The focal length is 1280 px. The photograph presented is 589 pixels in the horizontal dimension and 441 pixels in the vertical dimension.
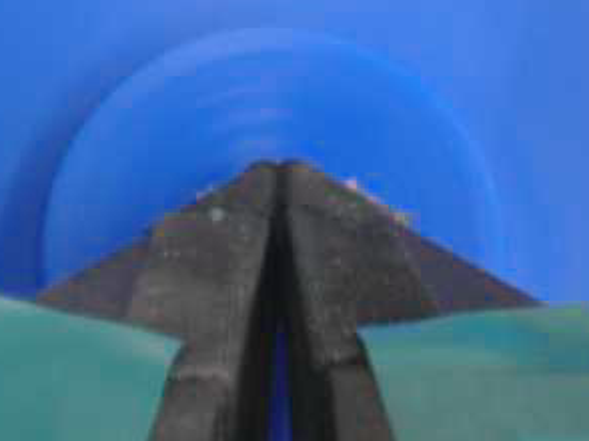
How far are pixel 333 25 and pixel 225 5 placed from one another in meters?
0.01

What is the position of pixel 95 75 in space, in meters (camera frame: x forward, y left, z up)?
(0.161, 0.025, 0.019)

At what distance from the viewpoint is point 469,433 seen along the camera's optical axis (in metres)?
0.08

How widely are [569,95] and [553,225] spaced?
0.056 ft

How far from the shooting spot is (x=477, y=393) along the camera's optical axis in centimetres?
8.2

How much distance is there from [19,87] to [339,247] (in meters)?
0.06

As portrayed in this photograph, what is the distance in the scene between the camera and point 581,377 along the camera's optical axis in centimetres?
8.4

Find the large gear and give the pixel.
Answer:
[261,93]

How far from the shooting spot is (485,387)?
0.271 ft

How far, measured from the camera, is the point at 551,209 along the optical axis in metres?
0.16

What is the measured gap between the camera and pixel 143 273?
0.11 meters

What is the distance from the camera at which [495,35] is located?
165 mm

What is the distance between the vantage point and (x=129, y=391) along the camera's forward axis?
0.262ft

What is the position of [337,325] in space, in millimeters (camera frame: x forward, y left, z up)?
(98, -3, -8)

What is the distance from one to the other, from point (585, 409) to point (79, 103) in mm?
96
